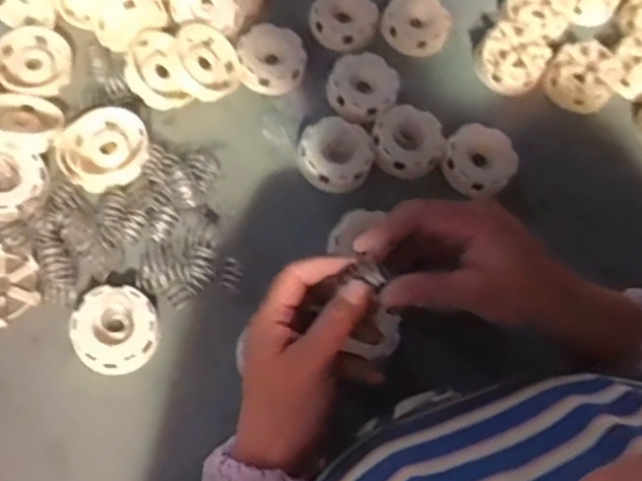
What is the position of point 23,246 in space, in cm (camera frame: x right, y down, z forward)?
(-24.2, 0.5, 49.8)

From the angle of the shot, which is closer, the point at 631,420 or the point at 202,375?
the point at 631,420

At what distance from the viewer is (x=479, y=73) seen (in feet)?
2.088

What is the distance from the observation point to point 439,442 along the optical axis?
386 mm

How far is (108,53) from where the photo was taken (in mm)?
580

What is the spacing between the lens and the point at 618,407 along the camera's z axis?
0.366 m

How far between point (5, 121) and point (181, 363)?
0.263 metres

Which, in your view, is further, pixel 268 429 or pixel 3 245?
pixel 3 245

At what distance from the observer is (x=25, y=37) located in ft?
1.885

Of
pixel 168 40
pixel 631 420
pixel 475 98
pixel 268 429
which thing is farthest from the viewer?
pixel 475 98

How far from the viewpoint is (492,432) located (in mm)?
382

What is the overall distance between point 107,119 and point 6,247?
0.451ft

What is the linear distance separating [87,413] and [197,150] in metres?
0.242

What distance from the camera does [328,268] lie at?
0.428 meters

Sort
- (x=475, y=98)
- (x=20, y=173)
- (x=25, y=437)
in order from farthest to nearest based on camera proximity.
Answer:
(x=475, y=98) → (x=20, y=173) → (x=25, y=437)

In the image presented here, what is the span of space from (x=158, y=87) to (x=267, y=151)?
0.113m

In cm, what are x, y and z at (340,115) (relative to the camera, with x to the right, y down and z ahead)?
(1.9, -12.0, 60.0)

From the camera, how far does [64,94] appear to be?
56.5 centimetres

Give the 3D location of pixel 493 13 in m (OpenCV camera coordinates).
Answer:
(0.181, -0.240, 0.674)

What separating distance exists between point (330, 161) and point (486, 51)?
0.678 ft

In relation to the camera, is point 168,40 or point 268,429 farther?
point 168,40

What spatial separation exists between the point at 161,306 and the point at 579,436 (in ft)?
1.037

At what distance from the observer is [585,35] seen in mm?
683
